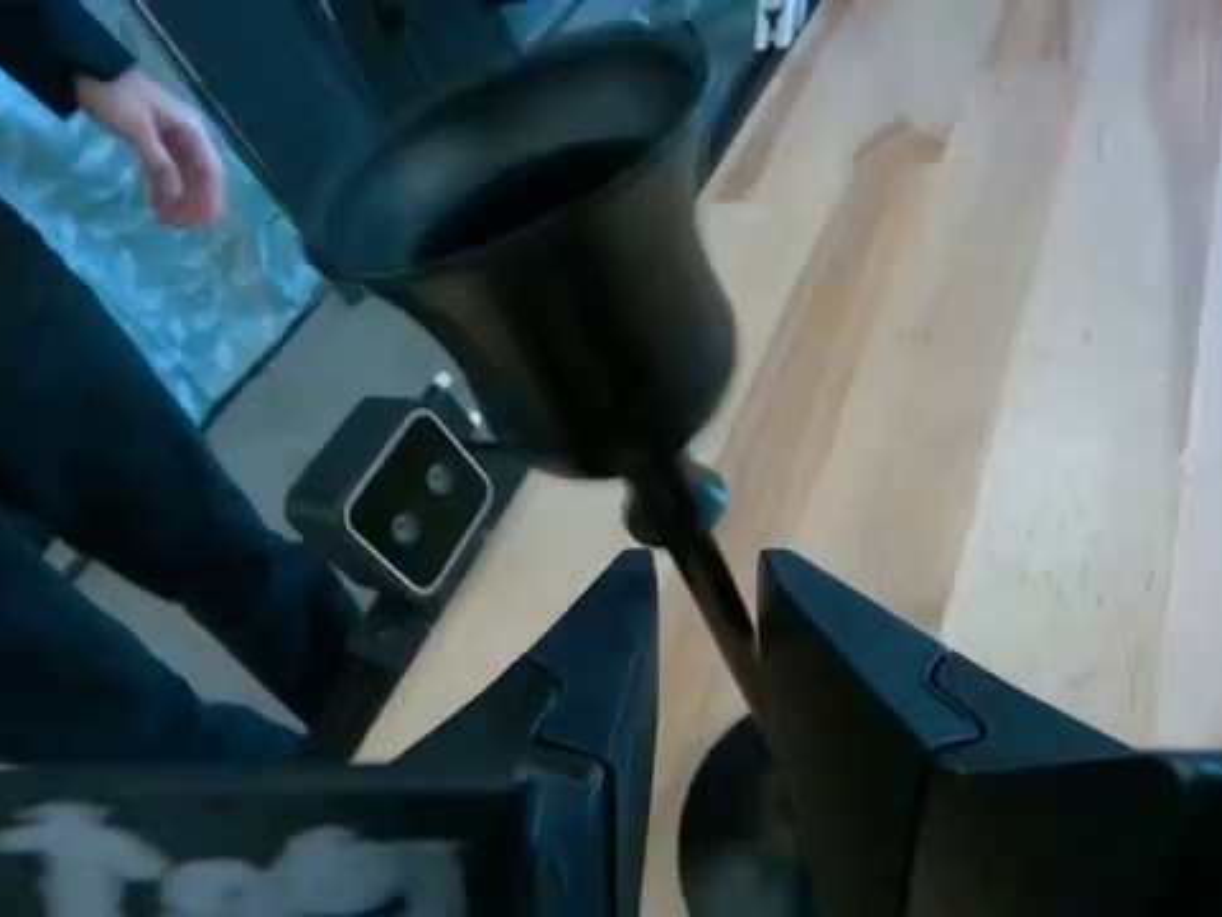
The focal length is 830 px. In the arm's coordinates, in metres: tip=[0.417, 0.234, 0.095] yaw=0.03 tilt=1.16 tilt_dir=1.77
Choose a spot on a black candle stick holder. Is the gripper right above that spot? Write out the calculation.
Black candle stick holder: pixel (535, 255)
Going straight down, the gripper lands at: (725, 598)
Error right in the picture ≈ 0.007 m, ignoring height (the point only appears left of the landing spot because of the viewpoint)
Error up in the picture ≈ -0.019 m, ignoring height (the point only appears above the landing spot because of the viewpoint)
Picture right, in the arm's axes = (cos(yaw), sin(yaw)) = (cos(0.03), sin(0.03)) = (1.000, 0.030)
Picture up, in the arm's axes = (-sin(yaw), cos(yaw)) = (-0.030, 1.000)
Move = error right × picture right + error up × picture up = 0.007 × (1.000, 0.030) + (-0.019) × (-0.030, 1.000) = (0.008, -0.019) m
Target = tip + move = (0.417, 0.234) + (0.008, -0.019) = (0.425, 0.215) m
Length of the move = √(0.008² + (-0.019)²) = 0.021 m
Lined up (within 0.02 m)? 0.021 ≥ 0.02, so no
